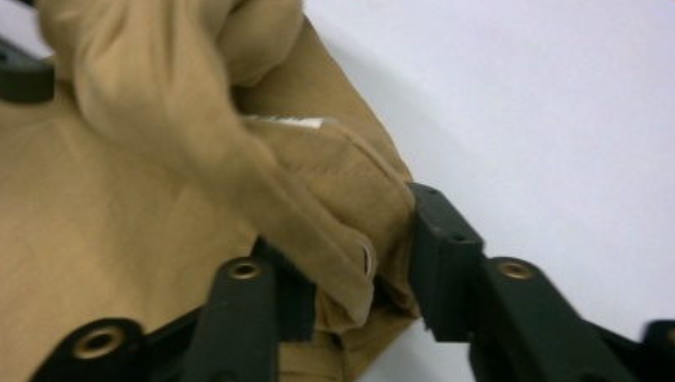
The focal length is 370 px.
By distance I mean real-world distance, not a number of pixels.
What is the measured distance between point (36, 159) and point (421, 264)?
13.9 cm

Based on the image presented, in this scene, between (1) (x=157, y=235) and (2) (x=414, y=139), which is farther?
(2) (x=414, y=139)

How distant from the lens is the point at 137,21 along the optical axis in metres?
0.08

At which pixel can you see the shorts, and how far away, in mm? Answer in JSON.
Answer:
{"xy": [343, 210], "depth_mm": 82}

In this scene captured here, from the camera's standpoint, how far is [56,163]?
129 millimetres

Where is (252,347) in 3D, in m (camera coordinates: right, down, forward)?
(-0.012, 0.022, 0.051)

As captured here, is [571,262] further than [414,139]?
No

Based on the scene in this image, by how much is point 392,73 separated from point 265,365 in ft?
0.52

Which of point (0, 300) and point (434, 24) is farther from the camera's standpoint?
point (434, 24)

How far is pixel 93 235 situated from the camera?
110mm

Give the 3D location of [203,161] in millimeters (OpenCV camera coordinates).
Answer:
(-26, -6, 71)

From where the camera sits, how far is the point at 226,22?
89mm

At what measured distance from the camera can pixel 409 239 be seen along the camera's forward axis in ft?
0.29

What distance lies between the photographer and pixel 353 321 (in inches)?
3.33

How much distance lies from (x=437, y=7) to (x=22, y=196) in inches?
8.38

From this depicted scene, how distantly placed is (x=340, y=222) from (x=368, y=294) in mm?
17

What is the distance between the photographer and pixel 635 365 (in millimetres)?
61

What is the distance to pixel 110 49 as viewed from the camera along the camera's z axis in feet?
0.26
